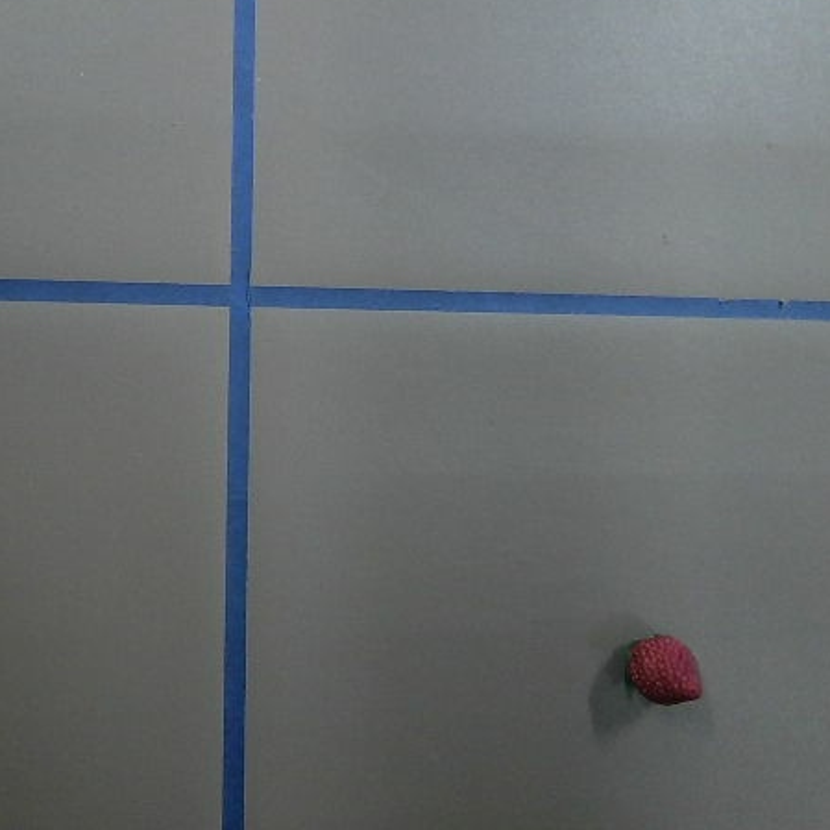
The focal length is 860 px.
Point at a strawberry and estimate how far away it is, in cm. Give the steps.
Position in the image: (662, 664)
Opposite edges: (664, 636), (664, 703)
Span in pixels = 703 - 636 = 67 px
True span ≈ 2.9 cm
Depth = focal length × true span / span in pixels = 860 × 2.9 / 67 = 37.2 cm
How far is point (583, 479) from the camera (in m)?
0.411
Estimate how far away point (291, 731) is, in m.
0.397
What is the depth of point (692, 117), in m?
0.418
